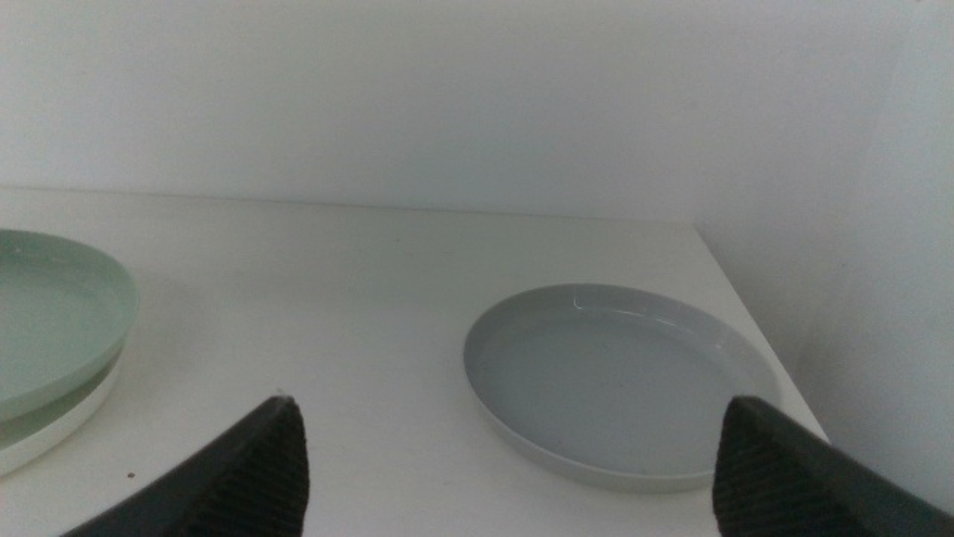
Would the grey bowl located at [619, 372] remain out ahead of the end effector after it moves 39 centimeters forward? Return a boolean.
False
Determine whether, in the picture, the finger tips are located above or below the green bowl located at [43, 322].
Below
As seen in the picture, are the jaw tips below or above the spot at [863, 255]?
Below
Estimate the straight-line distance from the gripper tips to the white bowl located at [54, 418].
33.0 centimeters
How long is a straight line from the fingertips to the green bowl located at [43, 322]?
40.7 centimeters
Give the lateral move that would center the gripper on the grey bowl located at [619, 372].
Right: 8.1 centimeters
